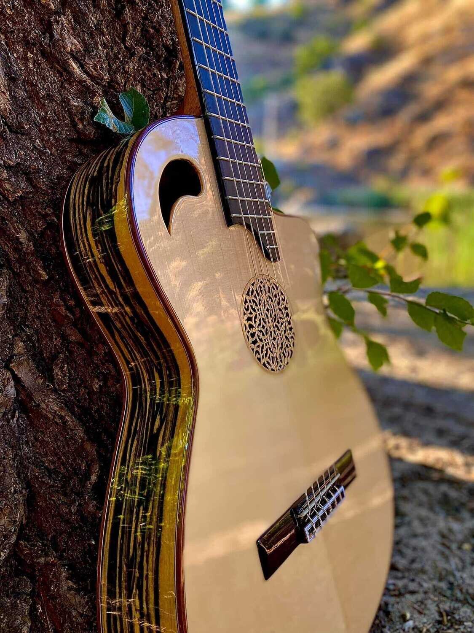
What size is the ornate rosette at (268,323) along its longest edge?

roughly 95 millimeters

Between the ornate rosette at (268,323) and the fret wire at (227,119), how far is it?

roughly 204 millimeters

